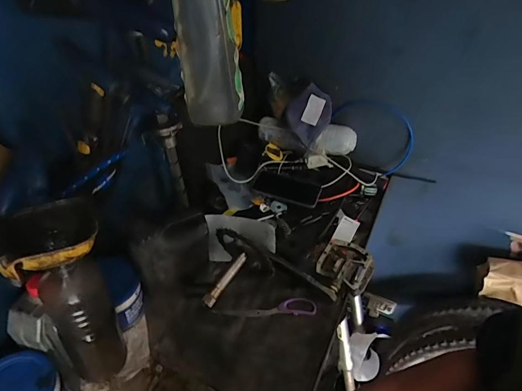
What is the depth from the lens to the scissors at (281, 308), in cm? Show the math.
Edge pixels: (211, 310), (316, 306)
Actual size parallel to the image plane ≈ 20.0 cm
Apparent size = √((316 - 211)² + (310 - 306)²) = 105 px
Focal length ≈ 350 px
Depth = focal length · actual size / apparent size = 350 · 20.0 / 105 = 66.7 cm
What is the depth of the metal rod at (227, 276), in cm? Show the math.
Edge pixels: (244, 252), (205, 305)
Actual size parallel to the image plane ≈ 12.2 cm
Apparent size = √((244 - 205)² + (305 - 252)²) = 66 px
Depth = focal length · actual size / apparent size = 350 · 12.2 / 66 = 64.7 cm
